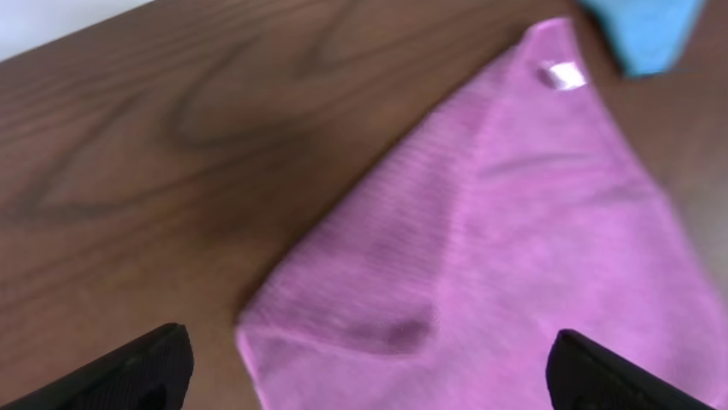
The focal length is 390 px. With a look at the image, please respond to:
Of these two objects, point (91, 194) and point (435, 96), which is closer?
point (91, 194)

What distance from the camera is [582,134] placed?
0.308 meters

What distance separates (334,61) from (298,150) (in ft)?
0.262

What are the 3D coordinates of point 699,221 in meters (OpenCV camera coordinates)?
(0.261, 0.013, 0.297)

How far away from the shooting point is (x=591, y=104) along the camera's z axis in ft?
1.048

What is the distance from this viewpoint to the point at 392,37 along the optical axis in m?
0.312

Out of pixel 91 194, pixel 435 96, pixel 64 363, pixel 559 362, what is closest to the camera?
pixel 559 362

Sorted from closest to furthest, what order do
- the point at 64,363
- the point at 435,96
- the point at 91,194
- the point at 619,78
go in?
the point at 64,363 < the point at 91,194 < the point at 435,96 < the point at 619,78

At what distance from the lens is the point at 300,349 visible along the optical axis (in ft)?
0.725

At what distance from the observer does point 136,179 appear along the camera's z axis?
0.804 ft

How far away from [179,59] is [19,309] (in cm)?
18.3

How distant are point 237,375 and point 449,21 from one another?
308 mm

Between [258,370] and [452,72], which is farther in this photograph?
[452,72]

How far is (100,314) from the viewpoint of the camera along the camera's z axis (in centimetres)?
21.8

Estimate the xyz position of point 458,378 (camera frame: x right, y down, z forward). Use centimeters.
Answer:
(5.6, 10.3, 22.9)

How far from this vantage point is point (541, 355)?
0.241m

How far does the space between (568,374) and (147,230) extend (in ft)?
0.768

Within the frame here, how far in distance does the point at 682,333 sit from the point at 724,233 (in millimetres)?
97

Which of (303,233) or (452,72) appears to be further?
(452,72)

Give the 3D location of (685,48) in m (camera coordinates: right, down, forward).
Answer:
(0.298, -0.145, 0.357)

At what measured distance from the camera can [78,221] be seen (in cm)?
23.2

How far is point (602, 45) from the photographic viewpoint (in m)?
0.343

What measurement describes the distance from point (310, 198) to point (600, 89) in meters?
0.262
